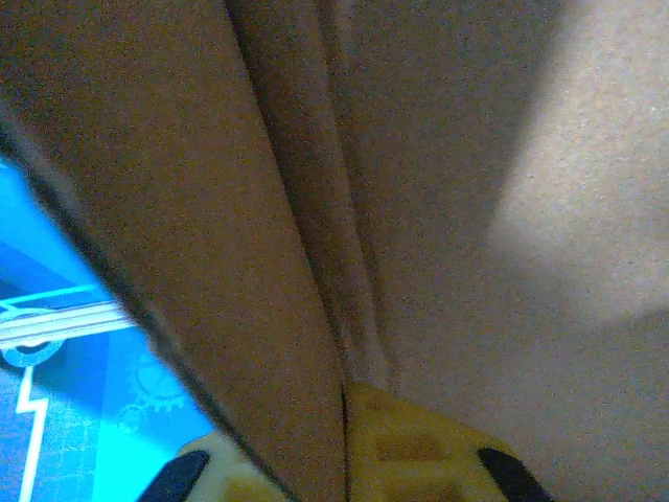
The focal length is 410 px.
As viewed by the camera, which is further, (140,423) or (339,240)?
(140,423)

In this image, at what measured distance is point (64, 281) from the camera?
2.105ft

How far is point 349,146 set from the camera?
9.5 centimetres

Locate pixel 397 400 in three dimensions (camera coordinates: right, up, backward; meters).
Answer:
(0.012, -0.029, -0.081)

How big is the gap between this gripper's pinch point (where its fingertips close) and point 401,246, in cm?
4.5

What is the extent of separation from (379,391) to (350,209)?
4.4 centimetres

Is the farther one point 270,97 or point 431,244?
point 431,244

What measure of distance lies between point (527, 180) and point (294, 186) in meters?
0.058

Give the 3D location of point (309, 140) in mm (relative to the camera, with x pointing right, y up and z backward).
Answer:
(-6, 26, -93)

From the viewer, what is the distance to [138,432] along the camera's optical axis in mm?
644

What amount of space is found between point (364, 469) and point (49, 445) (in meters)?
0.798

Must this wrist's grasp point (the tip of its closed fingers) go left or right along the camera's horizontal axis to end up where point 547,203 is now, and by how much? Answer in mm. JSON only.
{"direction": "right", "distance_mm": 53}

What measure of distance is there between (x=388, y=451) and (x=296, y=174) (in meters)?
0.062

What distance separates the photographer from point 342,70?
0.280ft

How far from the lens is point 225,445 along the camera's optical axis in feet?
0.215

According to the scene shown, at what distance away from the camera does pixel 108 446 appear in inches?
25.17

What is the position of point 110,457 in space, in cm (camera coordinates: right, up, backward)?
(-35.2, -31.6, -63.2)

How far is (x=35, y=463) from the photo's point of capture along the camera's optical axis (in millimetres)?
639

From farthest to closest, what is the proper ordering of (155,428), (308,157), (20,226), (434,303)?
(155,428) > (20,226) > (434,303) > (308,157)

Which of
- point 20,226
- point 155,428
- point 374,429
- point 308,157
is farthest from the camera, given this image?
point 155,428

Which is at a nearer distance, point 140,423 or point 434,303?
point 434,303

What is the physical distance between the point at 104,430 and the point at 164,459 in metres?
0.118

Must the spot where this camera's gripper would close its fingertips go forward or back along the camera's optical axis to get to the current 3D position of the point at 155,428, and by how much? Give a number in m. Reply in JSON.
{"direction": "forward", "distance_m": 0.552}

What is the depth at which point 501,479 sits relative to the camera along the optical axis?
0.183 ft

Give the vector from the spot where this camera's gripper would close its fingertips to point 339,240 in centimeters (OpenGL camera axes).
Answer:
(-0.1, 3.9, -1.5)

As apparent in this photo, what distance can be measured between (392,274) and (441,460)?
59 mm

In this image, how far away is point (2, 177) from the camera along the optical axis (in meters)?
0.430
